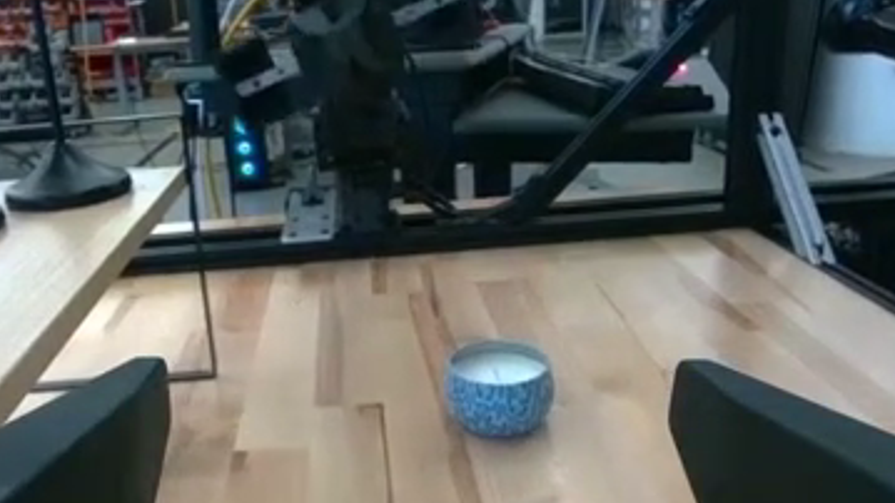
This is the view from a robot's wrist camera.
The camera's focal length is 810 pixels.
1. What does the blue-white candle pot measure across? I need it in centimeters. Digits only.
6.5
